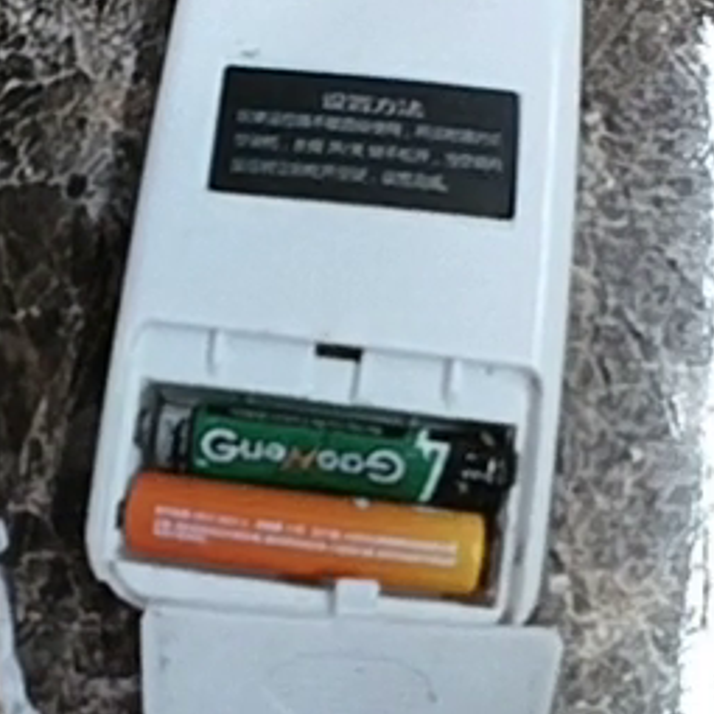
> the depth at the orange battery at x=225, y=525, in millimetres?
111 millimetres.
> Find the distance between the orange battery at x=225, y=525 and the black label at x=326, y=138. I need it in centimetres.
4.8 centimetres.
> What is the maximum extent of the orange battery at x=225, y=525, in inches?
1.7 inches.
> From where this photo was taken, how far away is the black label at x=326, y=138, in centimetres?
11.4 centimetres.
